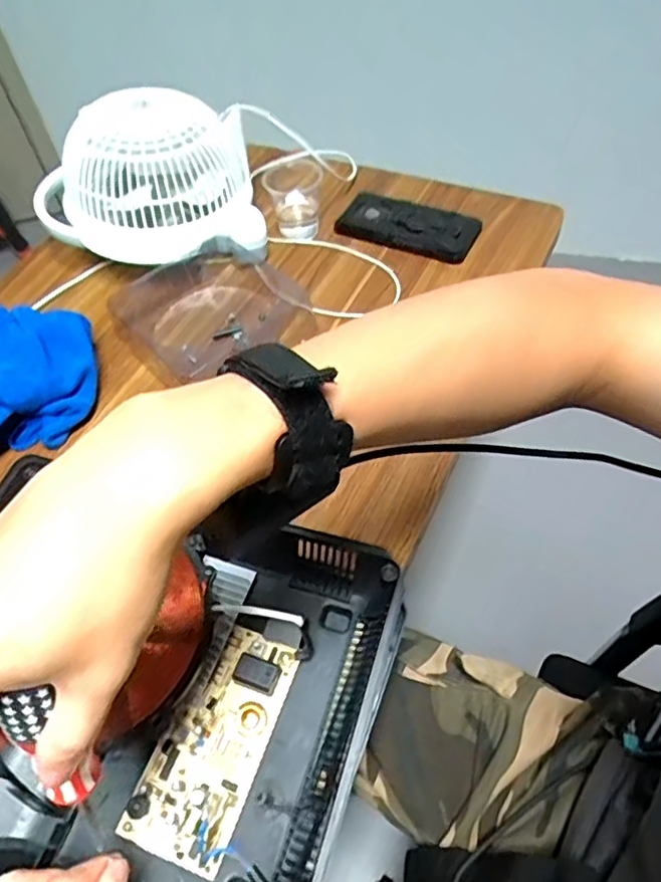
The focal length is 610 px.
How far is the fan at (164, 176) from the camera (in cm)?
72.6
